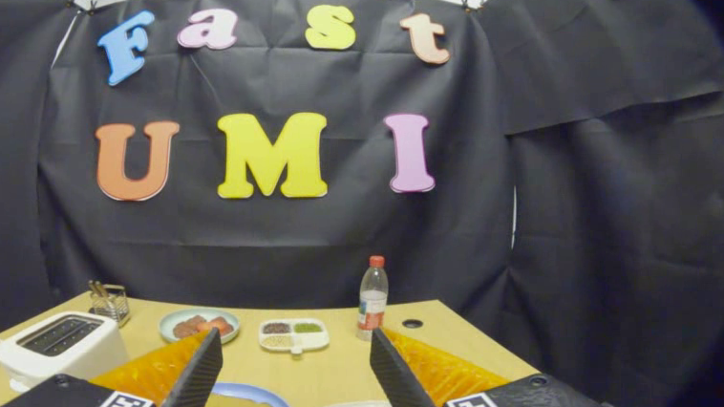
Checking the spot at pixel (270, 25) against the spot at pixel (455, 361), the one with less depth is the spot at pixel (455, 361).
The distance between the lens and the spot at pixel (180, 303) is 846 mm.
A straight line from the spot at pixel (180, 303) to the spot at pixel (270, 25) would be 1188 mm long.
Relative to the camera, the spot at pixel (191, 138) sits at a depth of 878 mm.
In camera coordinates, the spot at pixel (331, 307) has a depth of 993 mm.
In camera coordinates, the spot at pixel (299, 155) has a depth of 974 mm.
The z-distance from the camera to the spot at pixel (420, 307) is 872 mm.
